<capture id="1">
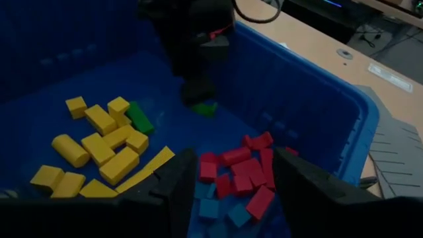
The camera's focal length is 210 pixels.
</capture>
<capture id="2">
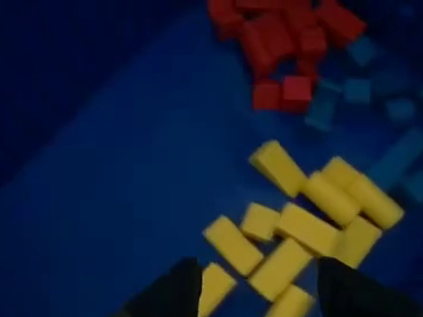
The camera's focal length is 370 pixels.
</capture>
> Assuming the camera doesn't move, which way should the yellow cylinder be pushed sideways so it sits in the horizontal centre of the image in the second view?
left
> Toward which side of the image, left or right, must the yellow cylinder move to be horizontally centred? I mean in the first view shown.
right
